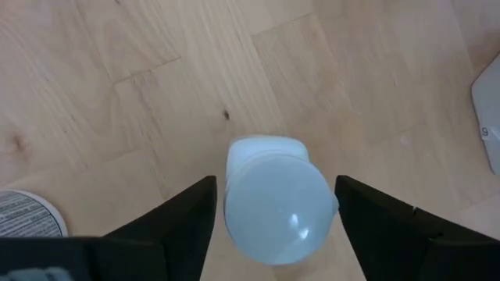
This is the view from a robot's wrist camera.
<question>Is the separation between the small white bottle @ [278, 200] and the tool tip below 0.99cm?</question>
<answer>no</answer>
